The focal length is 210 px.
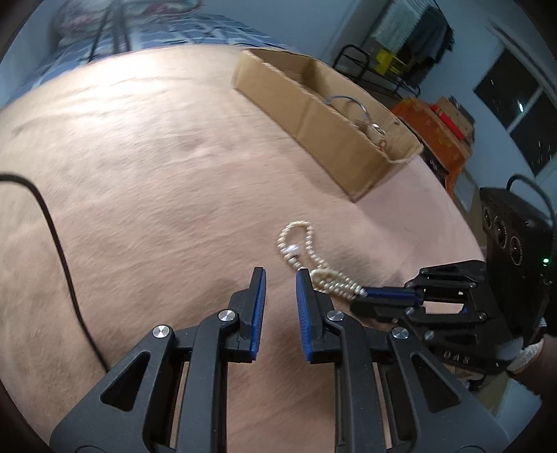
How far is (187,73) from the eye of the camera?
265 mm

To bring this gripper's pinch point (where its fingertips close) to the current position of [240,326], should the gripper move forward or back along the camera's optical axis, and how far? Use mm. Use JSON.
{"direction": "back", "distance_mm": 55}

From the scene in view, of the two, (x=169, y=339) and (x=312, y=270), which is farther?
(x=312, y=270)

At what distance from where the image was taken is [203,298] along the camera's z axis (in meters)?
0.129

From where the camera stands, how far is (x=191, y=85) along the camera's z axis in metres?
0.248

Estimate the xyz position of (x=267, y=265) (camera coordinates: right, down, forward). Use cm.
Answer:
(-0.8, 3.2, 15.6)

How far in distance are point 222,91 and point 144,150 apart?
157 millimetres

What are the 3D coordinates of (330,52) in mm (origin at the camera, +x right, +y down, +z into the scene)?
(529, -1726, 1661)

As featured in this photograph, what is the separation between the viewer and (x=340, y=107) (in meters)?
0.332

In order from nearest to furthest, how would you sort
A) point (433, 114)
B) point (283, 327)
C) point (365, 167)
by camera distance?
point (283, 327)
point (365, 167)
point (433, 114)

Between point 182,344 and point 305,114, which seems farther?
point 305,114

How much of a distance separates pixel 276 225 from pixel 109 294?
140 millimetres

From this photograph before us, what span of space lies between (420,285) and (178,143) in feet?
0.846

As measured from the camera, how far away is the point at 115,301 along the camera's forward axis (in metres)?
0.103

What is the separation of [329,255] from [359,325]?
0.111 meters

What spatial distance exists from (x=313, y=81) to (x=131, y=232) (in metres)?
0.385

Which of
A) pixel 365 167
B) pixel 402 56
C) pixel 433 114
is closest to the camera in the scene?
pixel 365 167

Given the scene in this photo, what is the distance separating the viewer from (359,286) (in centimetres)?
16.3

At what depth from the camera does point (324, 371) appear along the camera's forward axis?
12.8 centimetres

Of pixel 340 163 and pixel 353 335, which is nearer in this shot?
pixel 353 335

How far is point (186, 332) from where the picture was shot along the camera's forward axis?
7.0 centimetres

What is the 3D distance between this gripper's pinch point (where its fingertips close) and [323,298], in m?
0.042

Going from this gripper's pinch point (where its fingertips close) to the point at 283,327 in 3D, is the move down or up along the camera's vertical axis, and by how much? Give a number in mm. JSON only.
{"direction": "down", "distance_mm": 39}

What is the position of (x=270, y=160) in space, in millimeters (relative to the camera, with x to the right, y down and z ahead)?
(-8, -62, 214)

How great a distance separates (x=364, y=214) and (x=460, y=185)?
191.9 centimetres

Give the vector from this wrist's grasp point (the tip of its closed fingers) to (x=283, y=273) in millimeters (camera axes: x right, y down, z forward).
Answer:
(4, 4, 27)

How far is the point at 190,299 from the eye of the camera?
0.411ft
